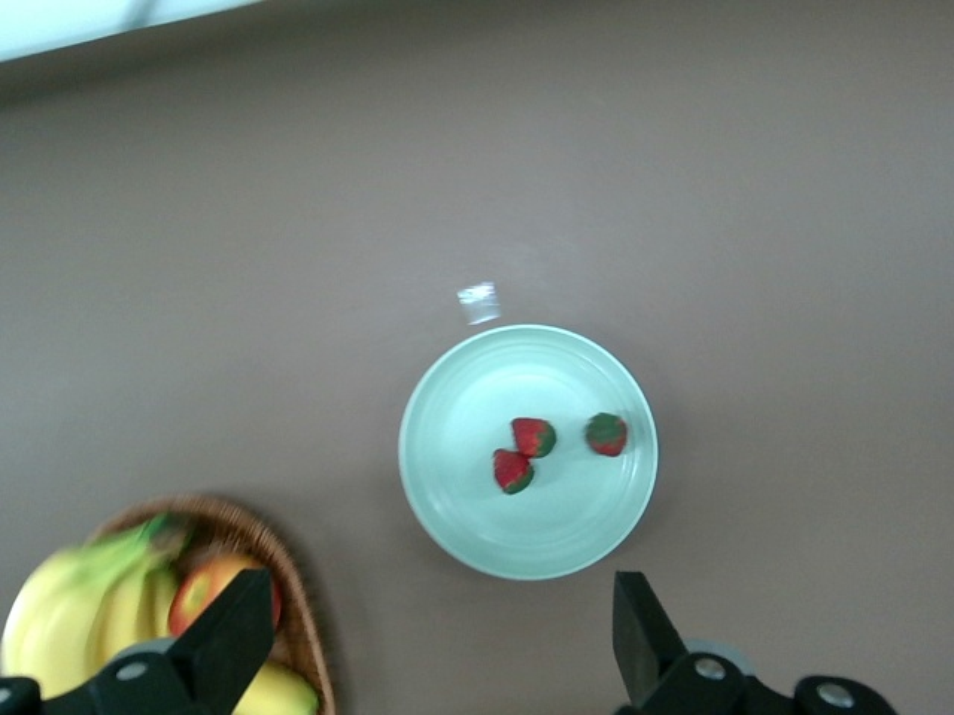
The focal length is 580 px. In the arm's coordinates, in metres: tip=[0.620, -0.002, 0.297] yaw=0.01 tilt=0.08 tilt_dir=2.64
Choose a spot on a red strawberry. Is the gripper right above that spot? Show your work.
Red strawberry: at (534, 435)
Spot straight below the gripper: (495, 422)
Gap right in the picture ≈ 0.031 m
Gap up in the picture ≈ -0.006 m
Picture right, in the arm's axes = (cos(yaw), sin(yaw)) = (cos(0.01), sin(0.01)) = (1.000, 0.010)
Picture up, in the arm's axes = (-sin(yaw), cos(yaw)) = (-0.010, 1.000)
Move = gap right * picture right + gap up * picture up = 0.031 * (1.000, 0.010) + (-0.006) * (-0.010, 1.000) = (0.031, -0.006) m
New position = tip + move = (0.620, -0.002) + (0.031, -0.006) = (0.651, -0.008) m
Distance to move = sqrt(0.031^2 + (-0.006)^2) = 0.032 m
Lined up (within 0.02 m)? 0.032 >= 0.02, so no
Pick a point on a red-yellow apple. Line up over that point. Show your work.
Red-yellow apple: at (210, 577)
Spot straight below the gripper: (495, 422)
Gap right in the picture ≈ -0.211 m
Gap up in the picture ≈ -0.106 m
Picture right, in the arm's axes = (cos(yaw), sin(yaw)) = (cos(0.01), sin(0.01)) = (1.000, 0.010)
Picture up, in the arm's axes = (-sin(yaw), cos(yaw)) = (-0.010, 1.000)
Move = gap right * picture right + gap up * picture up = -0.211 * (1.000, 0.010) + (-0.106) * (-0.010, 1.000) = (-0.210, -0.108) m
New position = tip + move = (0.620, -0.002) + (-0.210, -0.108) = (0.410, -0.110) m
Distance to move = sqrt((-0.210)^2 + (-0.108)^2) = 0.236 m
Lined up to begin with (within 0.02 m)? 0.236 >= 0.02, so no
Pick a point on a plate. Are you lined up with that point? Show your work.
Plate: at (585, 499)
Spot straight below the gripper: (495, 422)
Gap right in the picture ≈ 0.070 m
Gap up in the picture ≈ -0.062 m
Picture right, in the arm's axes = (cos(yaw), sin(yaw)) = (cos(0.01), sin(0.01)) = (1.000, 0.010)
Picture up, in the arm's axes = (-sin(yaw), cos(yaw)) = (-0.010, 1.000)
Move = gap right * picture right + gap up * picture up = 0.070 * (1.000, 0.010) + (-0.062) * (-0.010, 1.000) = (0.071, -0.061) m
New position = tip + move = (0.620, -0.002) + (0.071, -0.061) = (0.691, -0.063) m
Distance to move = sqrt(0.071^2 + (-0.061)^2) = 0.094 m
Lined up (within 0.02 m)? 0.094 >= 0.02, so no
